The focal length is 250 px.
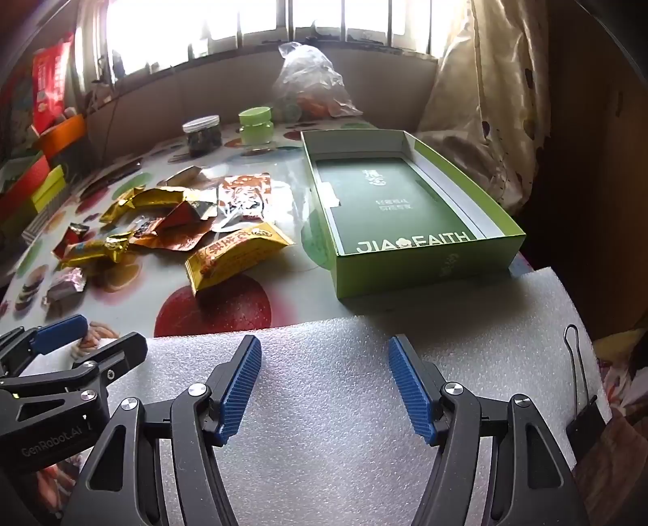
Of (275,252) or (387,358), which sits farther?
(275,252)

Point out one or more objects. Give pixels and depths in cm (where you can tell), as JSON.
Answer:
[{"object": "yellow packet", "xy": [239, 251], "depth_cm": 15.9}, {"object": "open green box", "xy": [408, 210], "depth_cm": 21.4}, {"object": "binder clip", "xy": [579, 388]}]

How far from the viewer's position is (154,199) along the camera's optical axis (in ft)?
0.76

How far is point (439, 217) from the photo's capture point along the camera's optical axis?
0.681 feet

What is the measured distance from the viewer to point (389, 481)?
0.254 ft

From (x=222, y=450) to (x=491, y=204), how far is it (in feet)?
0.83

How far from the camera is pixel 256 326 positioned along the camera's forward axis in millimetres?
140

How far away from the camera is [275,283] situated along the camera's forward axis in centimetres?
16.2

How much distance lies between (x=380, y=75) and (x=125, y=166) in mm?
694

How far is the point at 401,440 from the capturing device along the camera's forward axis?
0.09 m

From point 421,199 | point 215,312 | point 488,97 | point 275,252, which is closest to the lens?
point 215,312

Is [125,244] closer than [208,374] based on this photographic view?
No

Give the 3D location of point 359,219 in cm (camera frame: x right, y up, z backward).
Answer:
(3.0, 4.8, -20.5)

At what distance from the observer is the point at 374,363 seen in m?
0.12

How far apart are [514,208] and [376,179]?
450 mm

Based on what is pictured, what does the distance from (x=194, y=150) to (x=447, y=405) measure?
0.49 metres

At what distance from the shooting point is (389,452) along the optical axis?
0.09 meters

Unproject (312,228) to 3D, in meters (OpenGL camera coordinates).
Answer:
(-0.009, 0.038, -0.200)
